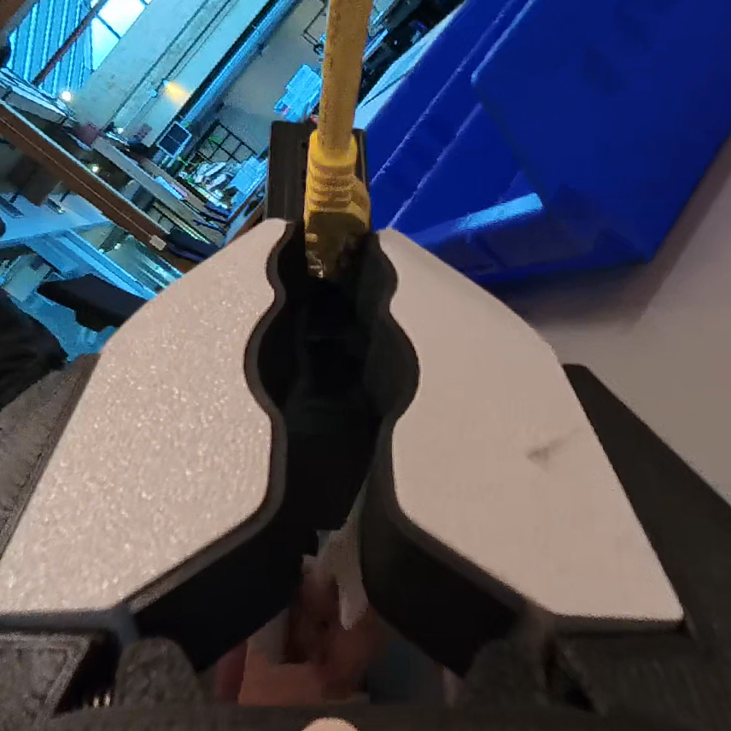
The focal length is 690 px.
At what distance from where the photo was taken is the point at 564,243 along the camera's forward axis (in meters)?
0.261

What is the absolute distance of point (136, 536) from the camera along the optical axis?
0.072m

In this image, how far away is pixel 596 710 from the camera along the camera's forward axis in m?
0.063

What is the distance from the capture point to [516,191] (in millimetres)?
440

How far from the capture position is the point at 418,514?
0.076 metres

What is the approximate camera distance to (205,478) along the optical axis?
78mm

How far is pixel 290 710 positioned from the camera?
57 millimetres

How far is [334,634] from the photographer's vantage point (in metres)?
0.216

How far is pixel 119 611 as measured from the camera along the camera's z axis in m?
0.066
